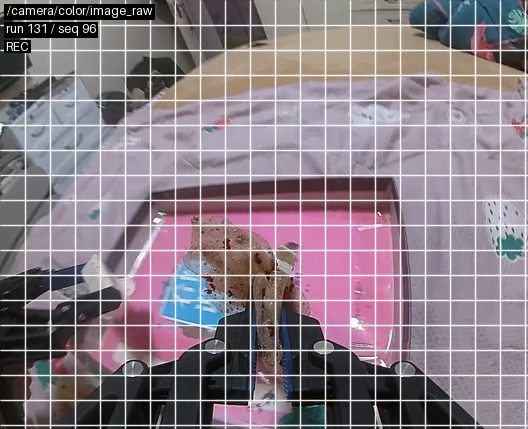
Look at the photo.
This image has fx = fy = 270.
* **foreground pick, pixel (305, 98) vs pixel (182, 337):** pixel (182, 337)
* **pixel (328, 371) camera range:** 6.4 cm
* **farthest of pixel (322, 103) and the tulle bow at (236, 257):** pixel (322, 103)
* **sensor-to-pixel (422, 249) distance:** 19.8 cm
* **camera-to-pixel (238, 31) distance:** 280.9 cm
